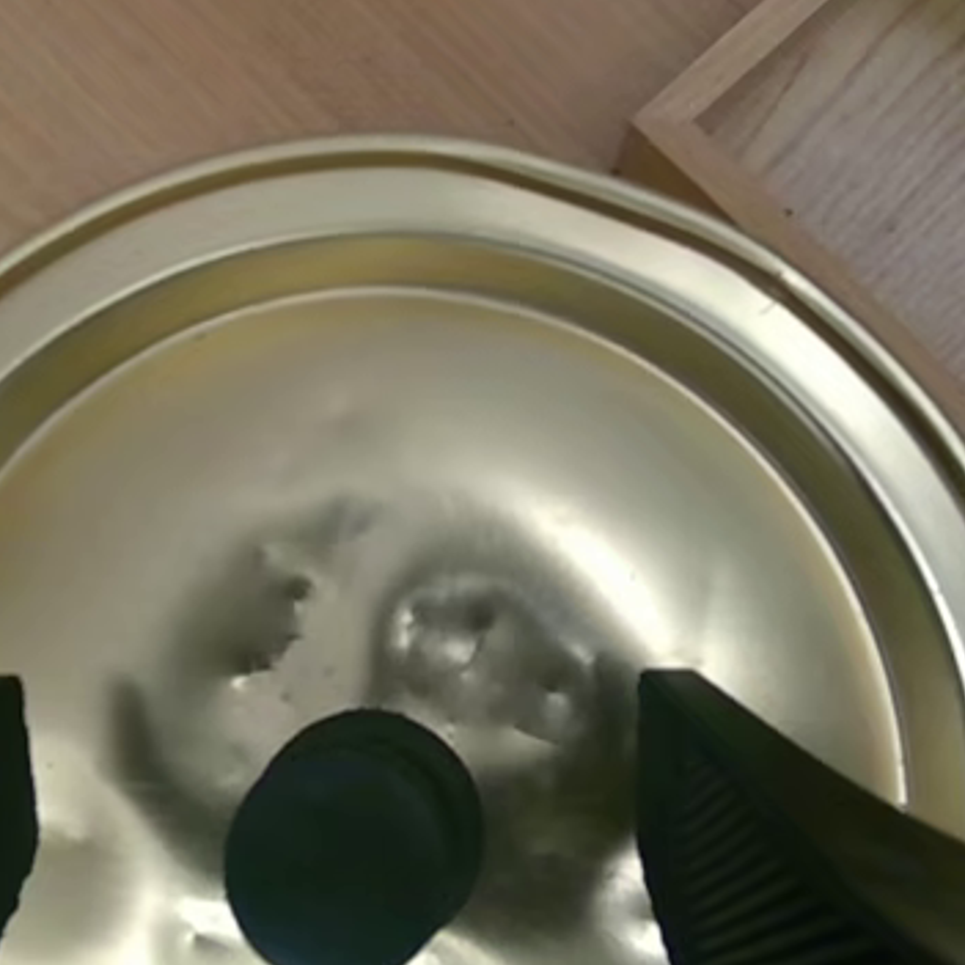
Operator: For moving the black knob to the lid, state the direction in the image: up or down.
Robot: up
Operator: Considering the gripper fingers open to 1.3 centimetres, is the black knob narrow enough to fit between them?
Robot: no
